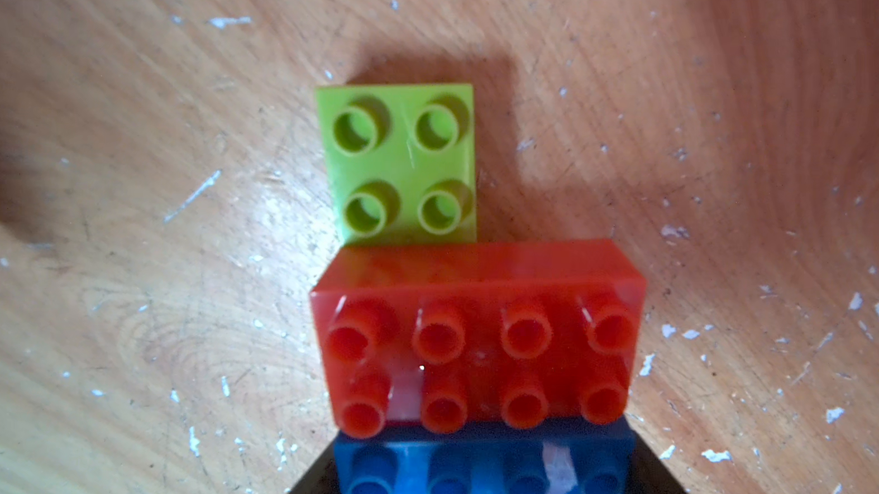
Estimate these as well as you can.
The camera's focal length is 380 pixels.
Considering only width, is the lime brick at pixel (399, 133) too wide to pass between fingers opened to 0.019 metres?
Yep.
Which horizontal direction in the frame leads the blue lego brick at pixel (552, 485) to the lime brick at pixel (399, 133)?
Left.
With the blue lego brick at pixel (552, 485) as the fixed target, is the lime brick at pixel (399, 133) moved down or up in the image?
Down.
